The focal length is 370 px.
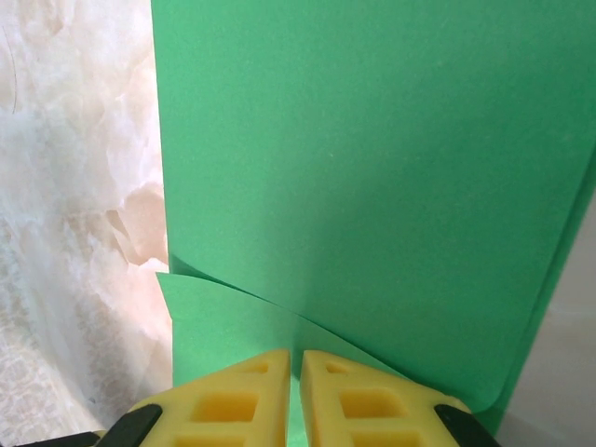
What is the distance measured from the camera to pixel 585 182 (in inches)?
2.06

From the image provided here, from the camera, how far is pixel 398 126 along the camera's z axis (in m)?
0.066

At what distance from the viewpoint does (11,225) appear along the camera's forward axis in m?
0.203

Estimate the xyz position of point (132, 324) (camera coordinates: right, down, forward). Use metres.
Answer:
(-0.065, 0.038, 0.144)

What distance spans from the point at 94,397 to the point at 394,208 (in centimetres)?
19.4

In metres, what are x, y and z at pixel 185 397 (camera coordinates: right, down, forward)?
(-0.020, 0.031, 0.066)

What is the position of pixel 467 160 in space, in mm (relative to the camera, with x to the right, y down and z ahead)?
(28, -11, 61)

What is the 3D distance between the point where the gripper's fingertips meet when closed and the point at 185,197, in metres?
0.056

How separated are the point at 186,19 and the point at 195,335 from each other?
0.305 feet

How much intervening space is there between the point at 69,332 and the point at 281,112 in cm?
17.7

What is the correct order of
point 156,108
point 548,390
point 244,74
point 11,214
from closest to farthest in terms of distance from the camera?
point 548,390, point 244,74, point 156,108, point 11,214

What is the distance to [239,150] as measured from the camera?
0.296 ft

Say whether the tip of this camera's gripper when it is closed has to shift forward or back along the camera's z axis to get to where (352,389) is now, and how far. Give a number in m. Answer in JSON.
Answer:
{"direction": "back", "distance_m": 0.024}

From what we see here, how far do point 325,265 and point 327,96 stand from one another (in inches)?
1.44

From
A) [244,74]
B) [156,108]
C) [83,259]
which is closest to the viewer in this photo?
[244,74]

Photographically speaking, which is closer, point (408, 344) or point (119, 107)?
point (408, 344)

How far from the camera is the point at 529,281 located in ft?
0.195

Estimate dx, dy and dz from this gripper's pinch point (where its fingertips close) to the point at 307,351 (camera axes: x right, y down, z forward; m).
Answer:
(0.002, -0.006, -0.007)

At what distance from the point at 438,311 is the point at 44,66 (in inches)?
6.33

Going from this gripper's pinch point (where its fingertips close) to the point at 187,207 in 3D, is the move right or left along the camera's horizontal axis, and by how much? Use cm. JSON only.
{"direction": "left", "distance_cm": 3.3}

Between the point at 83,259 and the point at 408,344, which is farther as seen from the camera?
the point at 83,259

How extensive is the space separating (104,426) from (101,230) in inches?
4.61

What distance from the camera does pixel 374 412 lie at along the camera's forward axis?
0.072 meters

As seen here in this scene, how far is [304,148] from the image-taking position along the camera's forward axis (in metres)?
0.079

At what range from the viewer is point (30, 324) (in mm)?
226

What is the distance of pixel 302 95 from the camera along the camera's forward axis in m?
0.076
